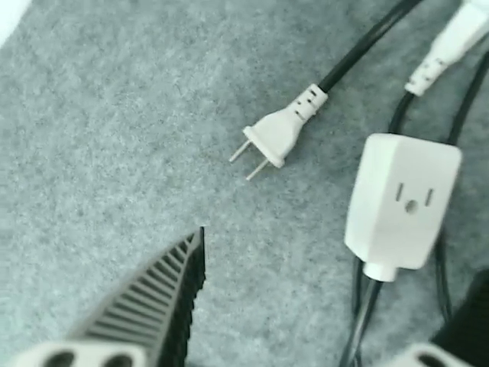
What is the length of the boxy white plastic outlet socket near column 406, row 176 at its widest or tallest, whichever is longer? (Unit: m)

roughly 0.056 meters

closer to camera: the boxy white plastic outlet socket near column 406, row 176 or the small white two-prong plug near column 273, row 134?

the boxy white plastic outlet socket

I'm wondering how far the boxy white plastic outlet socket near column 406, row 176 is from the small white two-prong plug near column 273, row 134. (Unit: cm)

roughly 6.0 centimeters

